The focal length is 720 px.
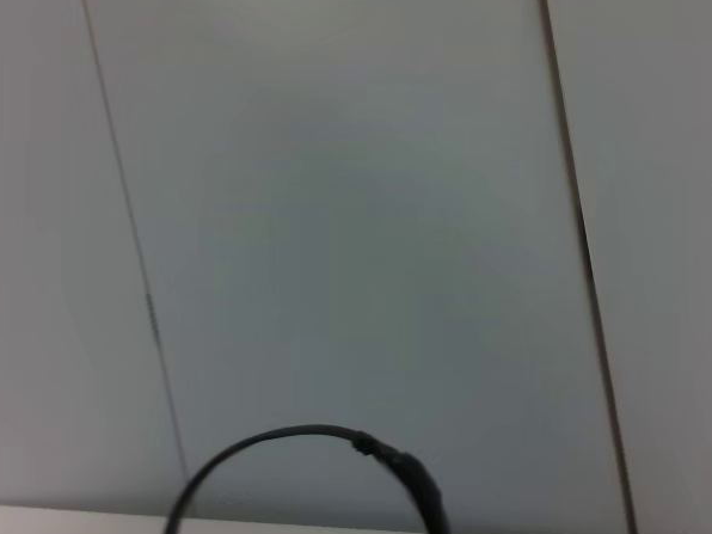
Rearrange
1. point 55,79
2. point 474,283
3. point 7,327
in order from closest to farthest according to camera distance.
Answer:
point 474,283 → point 55,79 → point 7,327

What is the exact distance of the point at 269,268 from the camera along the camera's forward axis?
23.08 inches

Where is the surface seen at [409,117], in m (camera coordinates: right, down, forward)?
(0.036, -0.102, 0.496)

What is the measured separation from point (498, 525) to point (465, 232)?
8.32 inches

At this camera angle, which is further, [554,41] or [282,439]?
[282,439]

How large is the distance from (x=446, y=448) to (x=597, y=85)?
10.66 inches

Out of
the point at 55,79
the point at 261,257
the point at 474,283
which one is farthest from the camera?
the point at 55,79

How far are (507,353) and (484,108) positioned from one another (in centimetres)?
16.3

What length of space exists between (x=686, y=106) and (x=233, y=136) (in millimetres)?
336

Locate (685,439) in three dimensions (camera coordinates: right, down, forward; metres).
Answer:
(0.198, 0.103, 0.433)

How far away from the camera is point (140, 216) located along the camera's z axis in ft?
2.14

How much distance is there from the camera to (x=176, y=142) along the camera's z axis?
2.028 feet

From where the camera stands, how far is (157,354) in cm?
67.0

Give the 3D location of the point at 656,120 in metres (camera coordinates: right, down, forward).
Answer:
(0.170, -0.083, 0.410)

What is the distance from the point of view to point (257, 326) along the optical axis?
604 millimetres

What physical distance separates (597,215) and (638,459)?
0.15 meters

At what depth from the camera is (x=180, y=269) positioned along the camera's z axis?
63.9 cm

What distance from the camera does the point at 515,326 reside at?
0.48 m

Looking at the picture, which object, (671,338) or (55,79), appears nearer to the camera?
(671,338)

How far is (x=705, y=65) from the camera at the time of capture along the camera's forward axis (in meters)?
0.39

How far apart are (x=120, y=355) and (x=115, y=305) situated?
4.8 cm

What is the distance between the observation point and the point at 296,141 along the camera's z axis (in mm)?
551

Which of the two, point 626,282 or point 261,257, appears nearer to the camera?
point 626,282
